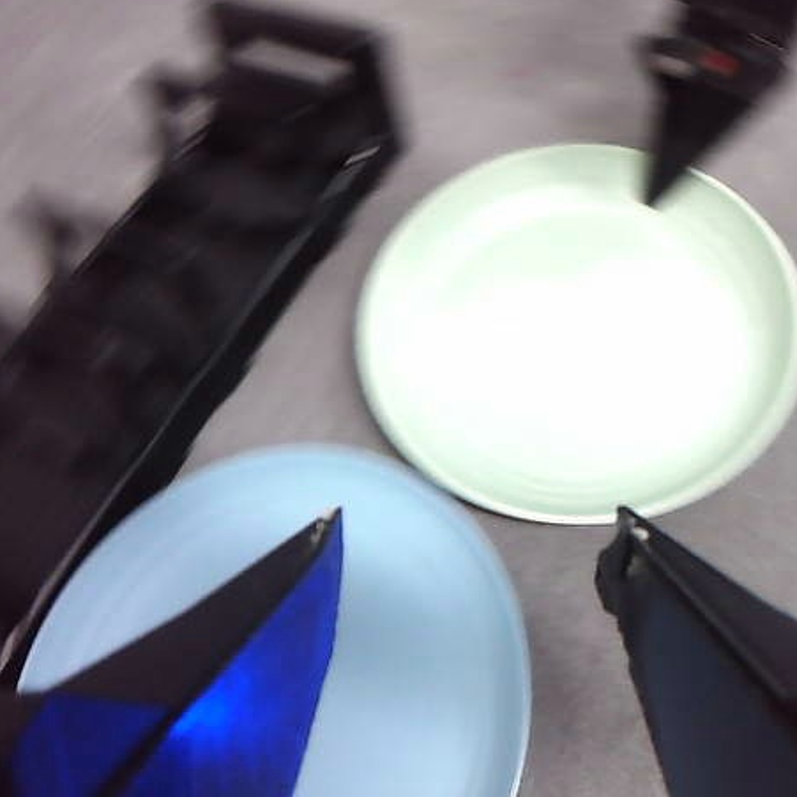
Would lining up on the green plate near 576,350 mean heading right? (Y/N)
Y
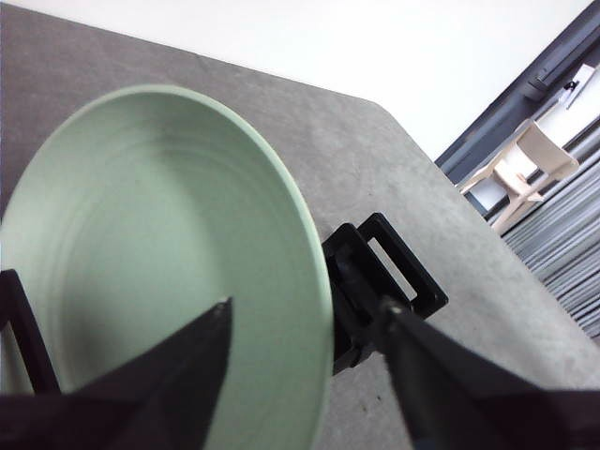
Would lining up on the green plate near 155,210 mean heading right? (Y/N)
N
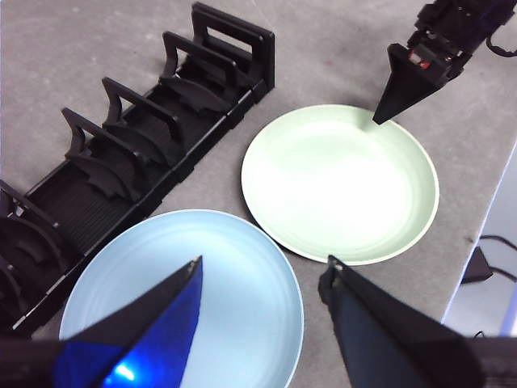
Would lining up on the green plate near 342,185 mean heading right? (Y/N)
Y
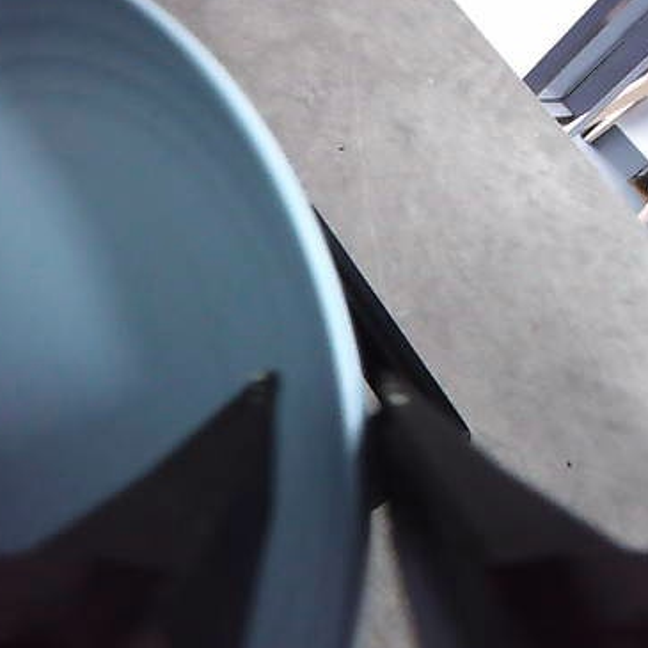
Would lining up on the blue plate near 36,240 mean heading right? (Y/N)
N
